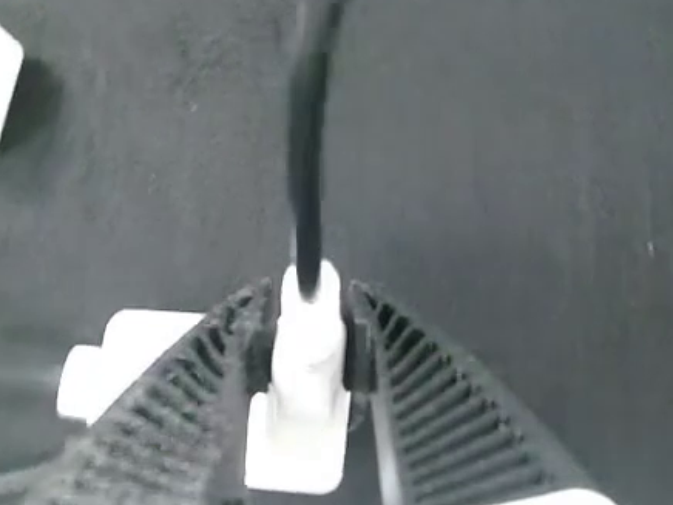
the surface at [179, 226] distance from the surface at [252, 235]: 16mm.
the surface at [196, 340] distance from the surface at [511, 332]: 71mm.
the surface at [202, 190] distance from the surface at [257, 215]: 13mm.
